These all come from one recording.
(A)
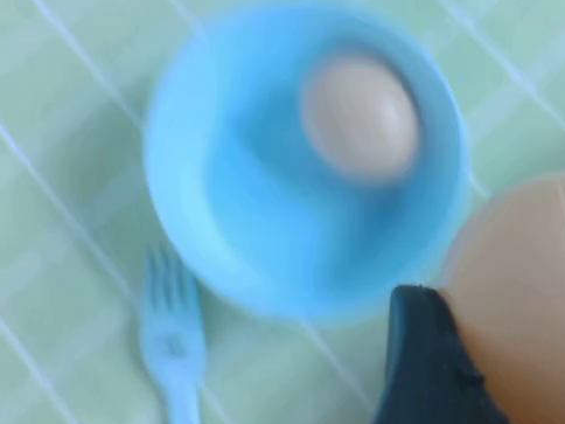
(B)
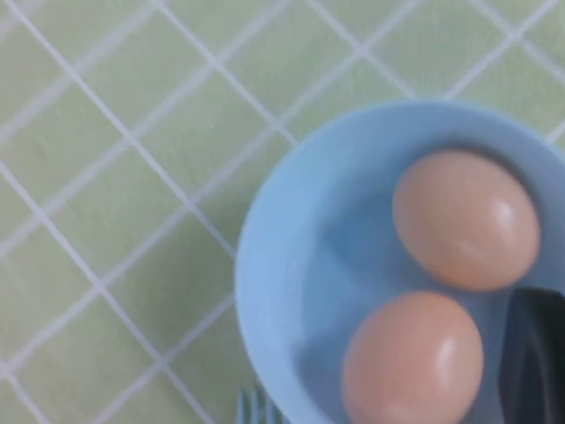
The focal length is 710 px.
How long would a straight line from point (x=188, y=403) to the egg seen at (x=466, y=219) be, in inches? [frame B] The distance separating point (x=188, y=403) and the egg seen at (x=466, y=219) is roughly 5.1 inches.
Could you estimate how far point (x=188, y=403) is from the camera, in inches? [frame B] Point (x=188, y=403) sits 11.0 inches from the camera.
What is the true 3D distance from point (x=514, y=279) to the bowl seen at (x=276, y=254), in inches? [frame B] Measured in 3D, the distance from point (x=514, y=279) to the bowl seen at (x=276, y=254) is 3.3 inches.
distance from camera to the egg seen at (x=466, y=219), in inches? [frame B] The camera is separated from the egg seen at (x=466, y=219) by 9.3 inches.
